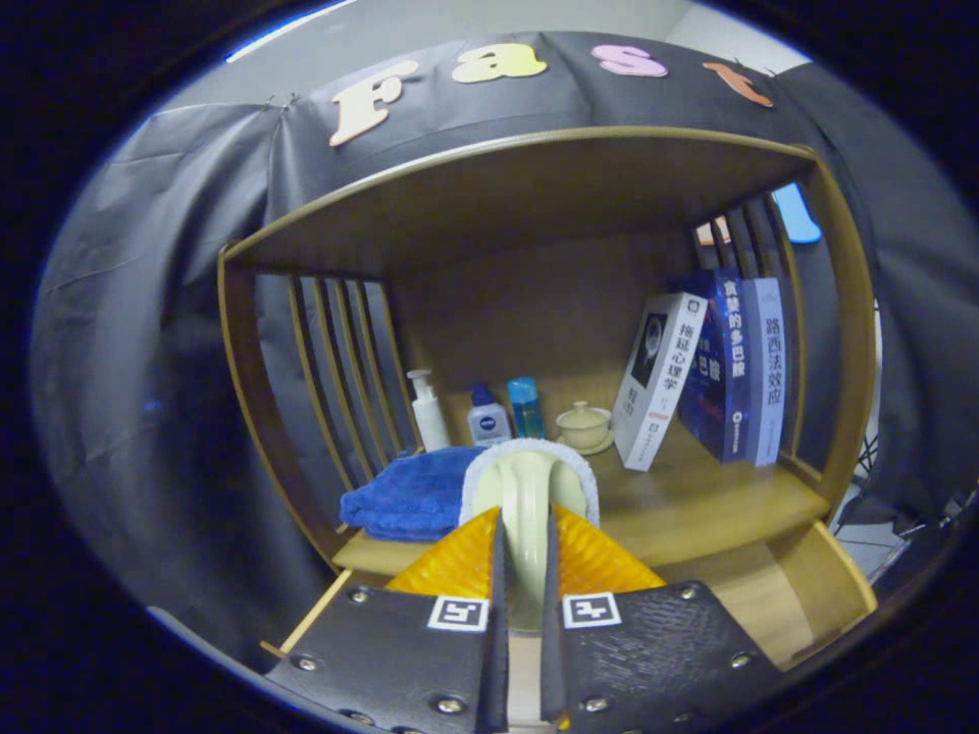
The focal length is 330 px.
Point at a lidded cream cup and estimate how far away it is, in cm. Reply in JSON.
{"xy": [584, 425], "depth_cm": 45.0}
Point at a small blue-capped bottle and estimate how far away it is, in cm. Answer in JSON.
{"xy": [488, 419], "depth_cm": 49.5}
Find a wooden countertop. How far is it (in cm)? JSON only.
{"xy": [713, 505], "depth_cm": 29.2}
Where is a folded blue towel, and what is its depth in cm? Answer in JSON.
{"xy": [409, 495], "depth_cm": 31.4}
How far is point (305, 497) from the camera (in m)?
0.268
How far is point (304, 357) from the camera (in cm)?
31.9
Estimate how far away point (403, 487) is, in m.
0.331
